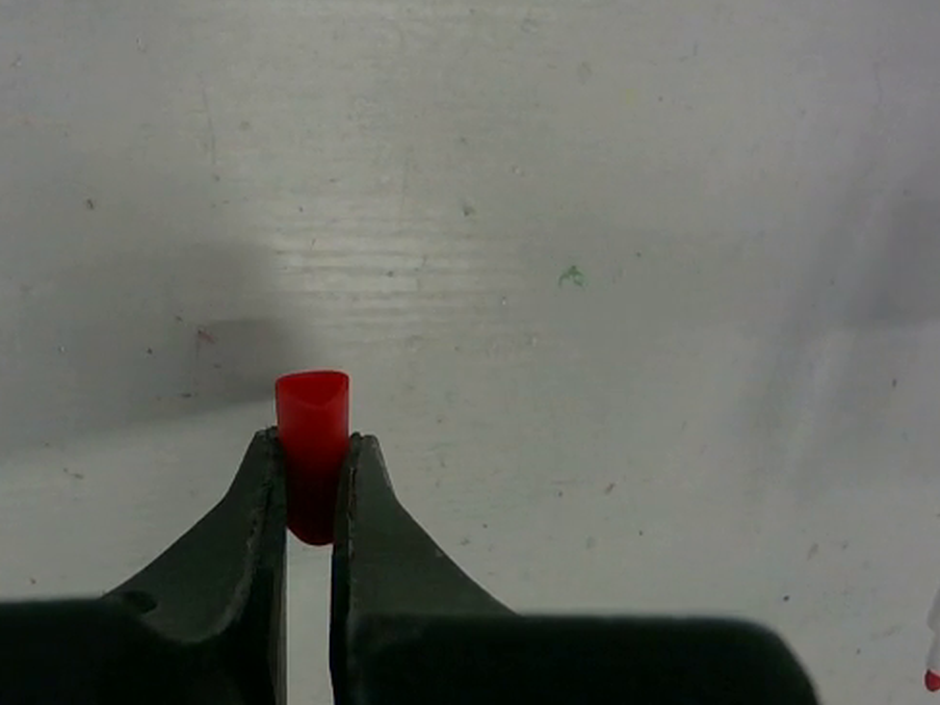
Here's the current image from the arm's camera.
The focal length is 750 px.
The length of the red pen cap seen at <311, 397> is about 3.1 cm.
The width across the red pen cap seen at <311, 397> works out to 1.0 cm.
